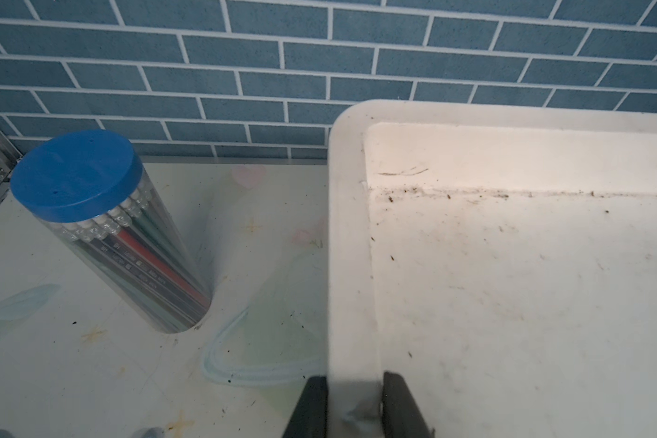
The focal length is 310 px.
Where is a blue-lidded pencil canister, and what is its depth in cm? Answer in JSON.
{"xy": [82, 184], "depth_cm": 19.7}
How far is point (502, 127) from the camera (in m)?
0.140
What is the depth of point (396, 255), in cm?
13.5
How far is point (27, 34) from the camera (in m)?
0.368
